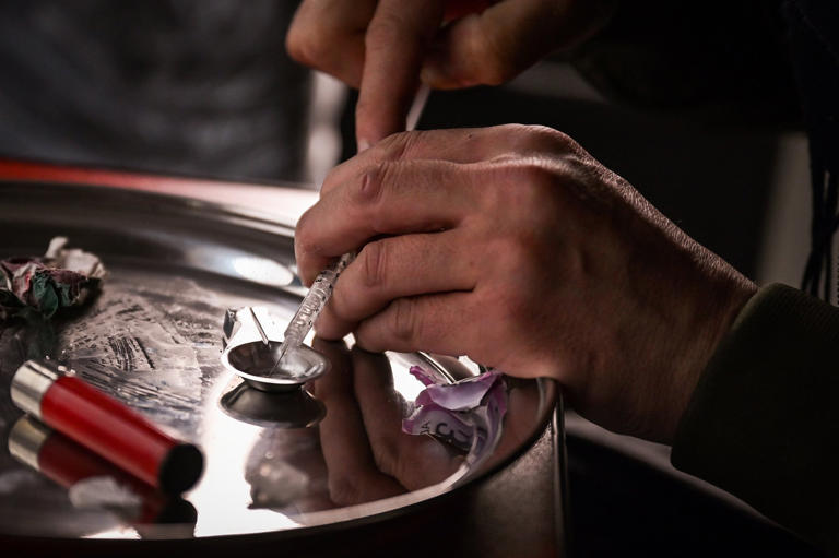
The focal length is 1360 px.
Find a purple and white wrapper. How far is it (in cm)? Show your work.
Location: (460, 411)
Opposite edges: (413, 410), (506, 411)
Size in pixels = sqrt((506 - 413)^2 + (411 - 410)^2) = 93 px
Real size ≈ 3.3 cm
Depth = focal length * real size / size in pixels = 1360 * 3.3 / 93 = 48.3 cm
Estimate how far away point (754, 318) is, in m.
0.486
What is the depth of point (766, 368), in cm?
48.3
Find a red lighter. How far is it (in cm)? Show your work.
Location: (105, 426)
Opposite edges: (15, 374), (197, 478)
Size in pixels = sqrt((197 - 15)^2 + (478 - 374)^2) = 210 px
Real size ≈ 6.4 cm
Depth = focal length * real size / size in pixels = 1360 * 6.4 / 210 = 41.4 cm
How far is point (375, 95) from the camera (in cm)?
62.0
